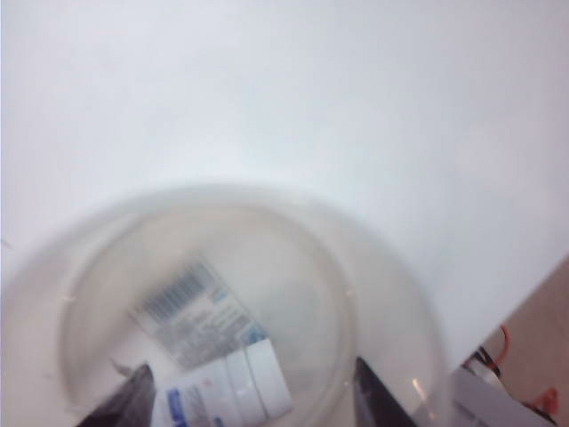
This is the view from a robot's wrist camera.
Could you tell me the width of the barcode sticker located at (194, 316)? 4.0 cm
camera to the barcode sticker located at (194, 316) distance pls 18.9 cm
